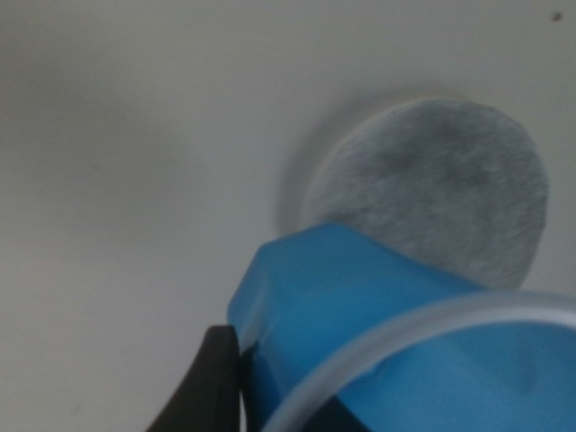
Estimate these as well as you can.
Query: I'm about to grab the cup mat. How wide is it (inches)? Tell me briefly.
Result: 2 inches
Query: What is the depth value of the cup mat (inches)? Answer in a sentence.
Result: The cup mat sits about 8 inches away.
